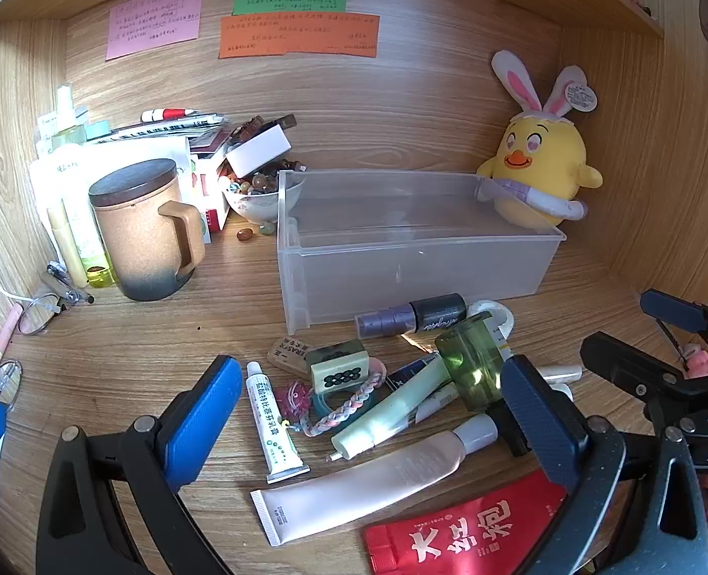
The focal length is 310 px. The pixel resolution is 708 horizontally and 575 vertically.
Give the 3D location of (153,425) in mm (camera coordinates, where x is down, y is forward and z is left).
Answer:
(39, 66, 55)

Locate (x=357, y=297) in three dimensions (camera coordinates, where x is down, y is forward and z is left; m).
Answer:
(0.007, 0.237, -0.003)

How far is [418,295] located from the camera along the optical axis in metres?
0.253

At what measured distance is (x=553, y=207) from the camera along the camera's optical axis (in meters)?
0.319

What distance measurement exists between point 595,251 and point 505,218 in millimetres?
195

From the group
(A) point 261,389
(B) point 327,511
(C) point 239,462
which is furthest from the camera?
(A) point 261,389

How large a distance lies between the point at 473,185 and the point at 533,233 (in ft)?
0.376

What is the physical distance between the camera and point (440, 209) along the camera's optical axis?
1.243 ft

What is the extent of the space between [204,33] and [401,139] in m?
0.326

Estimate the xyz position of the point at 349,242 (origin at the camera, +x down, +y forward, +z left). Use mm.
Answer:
(-51, 348, 6)

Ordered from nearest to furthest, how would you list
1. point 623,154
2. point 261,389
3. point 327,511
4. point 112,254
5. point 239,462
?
1. point 327,511
2. point 239,462
3. point 261,389
4. point 112,254
5. point 623,154

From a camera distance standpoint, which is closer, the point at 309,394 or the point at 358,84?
the point at 309,394

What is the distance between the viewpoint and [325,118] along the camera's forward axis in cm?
37.9

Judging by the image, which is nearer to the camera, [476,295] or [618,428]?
[618,428]

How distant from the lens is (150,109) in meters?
0.307

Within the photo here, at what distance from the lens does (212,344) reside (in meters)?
0.227

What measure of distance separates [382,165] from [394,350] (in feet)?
1.005

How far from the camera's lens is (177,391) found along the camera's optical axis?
189 mm

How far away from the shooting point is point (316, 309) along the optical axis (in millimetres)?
235

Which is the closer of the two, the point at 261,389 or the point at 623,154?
the point at 261,389

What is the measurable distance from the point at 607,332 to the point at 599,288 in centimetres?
8.8

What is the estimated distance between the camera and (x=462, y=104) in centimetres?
39.2

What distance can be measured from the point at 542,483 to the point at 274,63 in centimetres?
49.5
